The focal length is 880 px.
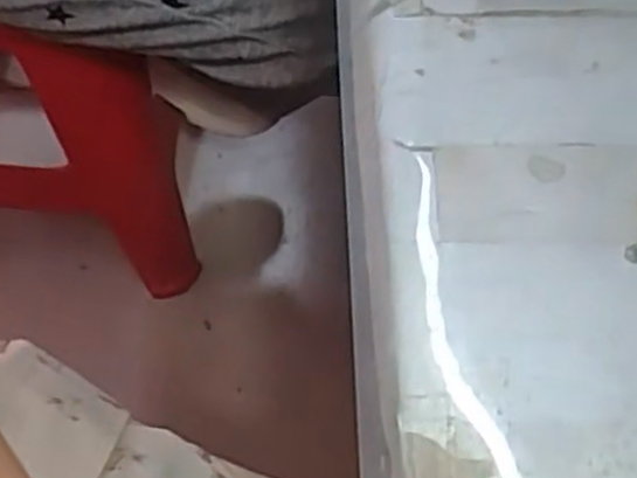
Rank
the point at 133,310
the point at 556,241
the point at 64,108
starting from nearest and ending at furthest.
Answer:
the point at 556,241 < the point at 64,108 < the point at 133,310

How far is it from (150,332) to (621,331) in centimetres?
84.7

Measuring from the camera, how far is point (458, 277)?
0.292 meters

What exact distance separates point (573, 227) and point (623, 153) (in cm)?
3.7

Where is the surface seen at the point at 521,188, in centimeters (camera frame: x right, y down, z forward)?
(7.1, -1.8, 31.0)

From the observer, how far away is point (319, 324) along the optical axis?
3.472 ft

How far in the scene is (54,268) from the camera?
43.46 inches

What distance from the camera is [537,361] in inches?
11.01

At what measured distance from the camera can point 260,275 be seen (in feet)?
3.627

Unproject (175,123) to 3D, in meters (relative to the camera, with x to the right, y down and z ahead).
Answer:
(-0.191, -0.155, 1.166)

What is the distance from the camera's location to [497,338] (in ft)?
0.927

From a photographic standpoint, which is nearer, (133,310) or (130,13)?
(130,13)

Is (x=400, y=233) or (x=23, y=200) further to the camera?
(x=23, y=200)

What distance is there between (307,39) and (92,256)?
57.4cm

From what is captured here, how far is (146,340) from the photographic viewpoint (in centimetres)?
106.7

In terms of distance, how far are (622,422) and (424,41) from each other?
0.512ft

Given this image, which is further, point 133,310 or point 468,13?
point 133,310

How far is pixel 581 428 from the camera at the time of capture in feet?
0.887

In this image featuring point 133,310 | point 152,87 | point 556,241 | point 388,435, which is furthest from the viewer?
point 133,310

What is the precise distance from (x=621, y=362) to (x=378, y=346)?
7.6 cm

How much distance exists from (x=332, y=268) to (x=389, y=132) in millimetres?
786

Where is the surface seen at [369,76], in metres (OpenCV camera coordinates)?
(0.019, -0.062, 0.332)

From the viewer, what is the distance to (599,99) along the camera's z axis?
0.327 metres
